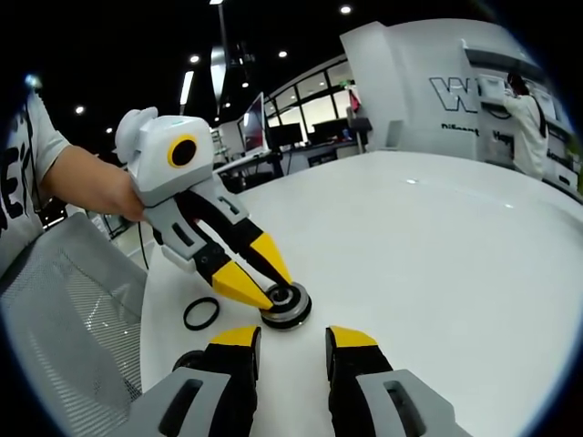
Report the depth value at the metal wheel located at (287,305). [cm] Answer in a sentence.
I'd say 13.9cm.
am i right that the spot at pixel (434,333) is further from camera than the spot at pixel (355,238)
no
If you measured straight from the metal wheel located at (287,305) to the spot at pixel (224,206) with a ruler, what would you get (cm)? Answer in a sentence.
My estimate is 10.1cm.
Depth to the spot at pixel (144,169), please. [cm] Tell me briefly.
Close to 10.3cm.
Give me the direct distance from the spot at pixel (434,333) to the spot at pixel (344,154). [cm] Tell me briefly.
roughly 232.0cm
